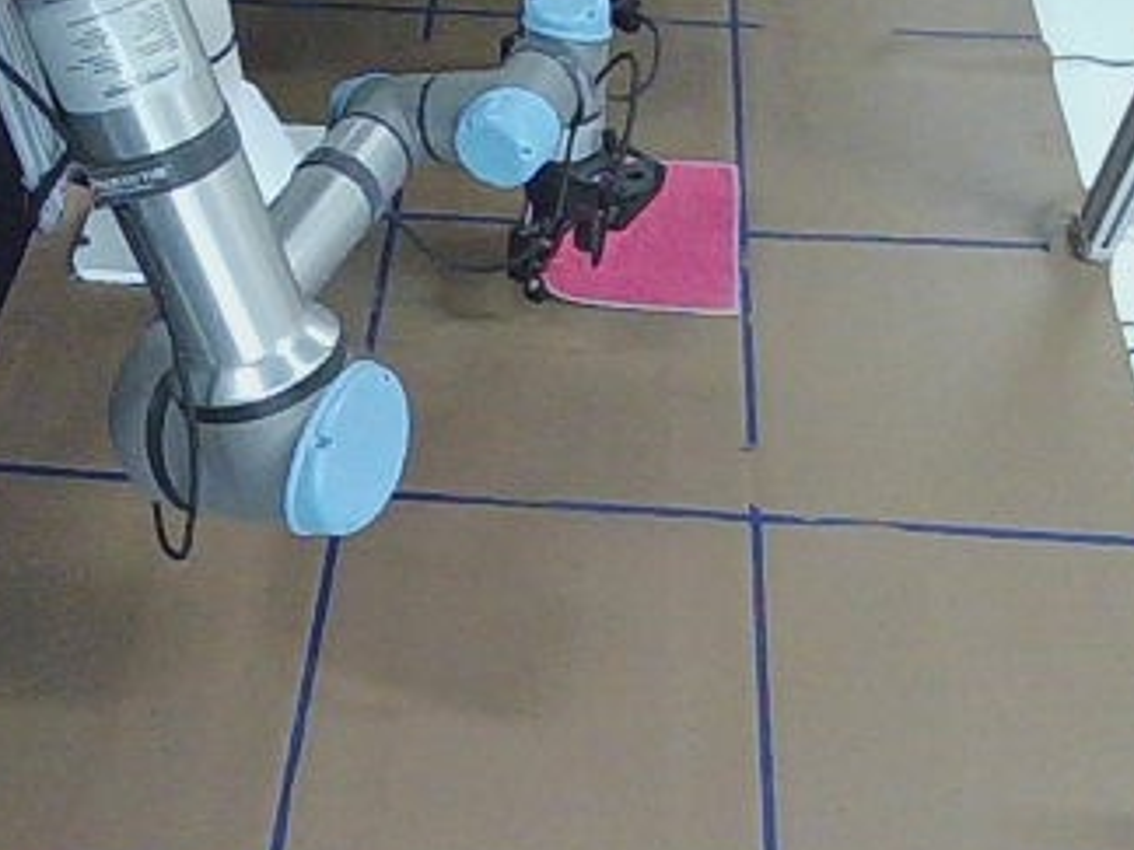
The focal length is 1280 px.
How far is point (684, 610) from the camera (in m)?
1.176
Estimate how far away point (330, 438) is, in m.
0.809
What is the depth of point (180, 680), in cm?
113.2
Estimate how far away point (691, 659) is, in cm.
114.8
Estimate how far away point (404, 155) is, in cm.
110.6
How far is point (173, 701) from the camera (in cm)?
112.0
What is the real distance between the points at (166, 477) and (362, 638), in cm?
32.5
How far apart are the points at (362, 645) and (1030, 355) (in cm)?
76.6
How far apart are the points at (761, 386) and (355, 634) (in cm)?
49.9
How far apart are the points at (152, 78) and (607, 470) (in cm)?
67.3
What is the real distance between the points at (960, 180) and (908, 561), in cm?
56.3
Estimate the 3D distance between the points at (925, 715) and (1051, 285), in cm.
57.3
